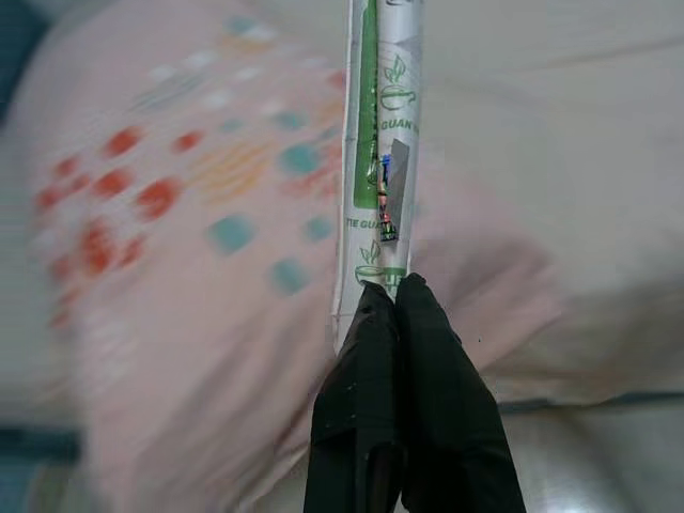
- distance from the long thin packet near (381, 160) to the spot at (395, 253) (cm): 2.7
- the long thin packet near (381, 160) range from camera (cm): 12.2
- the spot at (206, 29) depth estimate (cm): 41.0
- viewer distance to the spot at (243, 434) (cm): 24.9
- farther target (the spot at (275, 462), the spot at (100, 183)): spot at (100, 183)
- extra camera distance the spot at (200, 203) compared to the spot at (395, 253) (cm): 19.2
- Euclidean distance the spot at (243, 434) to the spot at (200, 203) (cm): 15.7
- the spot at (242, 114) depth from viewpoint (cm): 34.1
